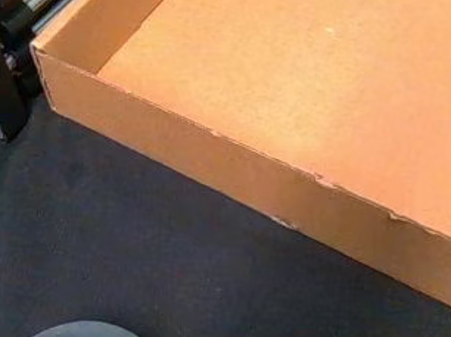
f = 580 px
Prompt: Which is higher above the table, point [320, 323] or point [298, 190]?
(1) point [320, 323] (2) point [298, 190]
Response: (2) point [298, 190]

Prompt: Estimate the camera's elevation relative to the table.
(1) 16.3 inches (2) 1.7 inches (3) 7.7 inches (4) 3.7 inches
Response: (3) 7.7 inches

